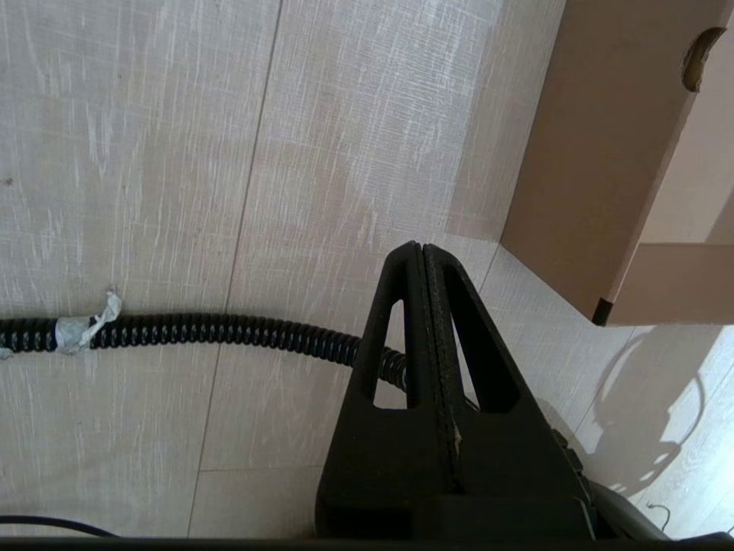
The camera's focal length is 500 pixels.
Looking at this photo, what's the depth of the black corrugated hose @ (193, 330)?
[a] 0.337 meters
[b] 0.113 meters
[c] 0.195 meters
[a]
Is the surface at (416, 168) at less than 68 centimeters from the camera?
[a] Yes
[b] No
[a]
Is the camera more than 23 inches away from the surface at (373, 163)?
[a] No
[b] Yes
[a]
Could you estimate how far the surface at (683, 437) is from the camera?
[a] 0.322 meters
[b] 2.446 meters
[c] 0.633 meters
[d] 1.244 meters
[c]
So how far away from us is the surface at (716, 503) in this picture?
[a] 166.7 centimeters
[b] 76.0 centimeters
[b]
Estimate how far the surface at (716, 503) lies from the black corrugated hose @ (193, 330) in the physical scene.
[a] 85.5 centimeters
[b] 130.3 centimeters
[a]
